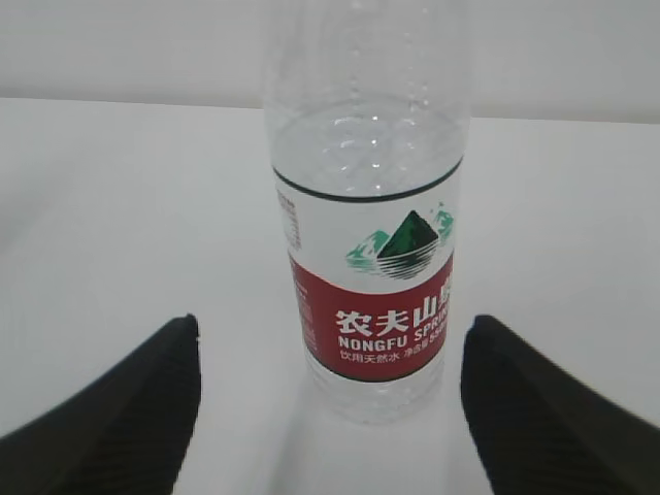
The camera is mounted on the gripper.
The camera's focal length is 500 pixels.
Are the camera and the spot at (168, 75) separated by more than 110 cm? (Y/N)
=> N
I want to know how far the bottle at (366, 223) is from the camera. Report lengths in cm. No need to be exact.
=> It's 15 cm away.
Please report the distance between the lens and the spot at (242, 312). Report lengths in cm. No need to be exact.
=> It's 28 cm away.
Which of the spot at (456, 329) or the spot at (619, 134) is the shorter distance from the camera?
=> The spot at (456, 329) is closest.
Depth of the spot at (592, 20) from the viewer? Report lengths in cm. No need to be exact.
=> Approximately 38 cm.
